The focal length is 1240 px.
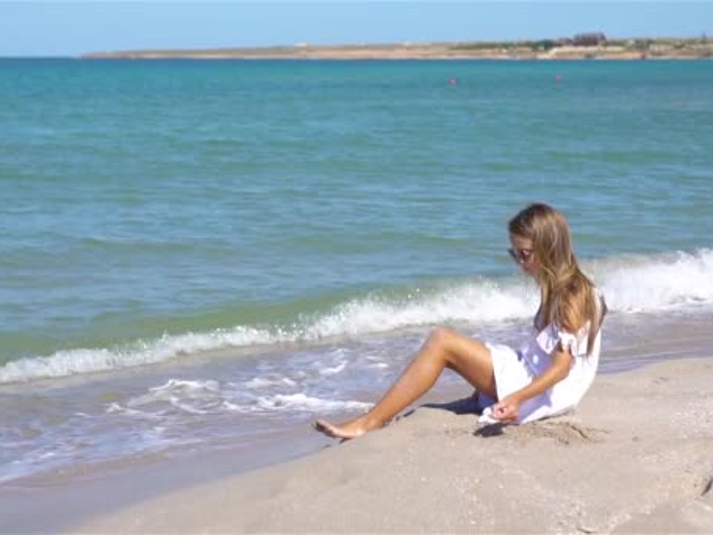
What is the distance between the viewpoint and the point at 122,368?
921cm

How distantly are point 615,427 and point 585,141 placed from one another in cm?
2315

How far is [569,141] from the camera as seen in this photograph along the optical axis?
28206mm

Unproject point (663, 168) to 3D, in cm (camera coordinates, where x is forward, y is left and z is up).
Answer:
(2254, -556, 180)

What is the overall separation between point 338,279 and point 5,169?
10407mm

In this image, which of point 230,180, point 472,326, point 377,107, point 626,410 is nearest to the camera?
point 626,410

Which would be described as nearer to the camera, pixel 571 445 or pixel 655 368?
pixel 571 445

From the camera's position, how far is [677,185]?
65.4 feet

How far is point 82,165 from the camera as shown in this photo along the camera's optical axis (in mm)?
21859

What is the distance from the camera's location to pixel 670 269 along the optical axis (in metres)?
12.6

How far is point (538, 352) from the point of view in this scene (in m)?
5.63

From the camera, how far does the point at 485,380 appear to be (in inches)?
226

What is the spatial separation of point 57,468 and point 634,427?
301cm

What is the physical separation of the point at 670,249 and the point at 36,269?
6963 mm

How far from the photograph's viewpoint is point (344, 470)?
5.14 metres

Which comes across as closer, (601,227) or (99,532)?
(99,532)

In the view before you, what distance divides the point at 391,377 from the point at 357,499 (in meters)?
3.72

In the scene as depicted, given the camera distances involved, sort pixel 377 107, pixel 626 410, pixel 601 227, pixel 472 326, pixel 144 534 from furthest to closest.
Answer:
pixel 377 107 → pixel 601 227 → pixel 472 326 → pixel 626 410 → pixel 144 534

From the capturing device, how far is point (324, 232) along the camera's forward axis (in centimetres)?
1473

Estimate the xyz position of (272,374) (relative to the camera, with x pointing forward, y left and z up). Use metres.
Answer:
(8.78, 0.59, -0.76)

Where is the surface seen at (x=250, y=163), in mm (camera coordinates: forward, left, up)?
(22529, 1916, 1887)

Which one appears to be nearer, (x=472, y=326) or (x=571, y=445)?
(x=571, y=445)

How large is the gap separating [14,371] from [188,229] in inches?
238
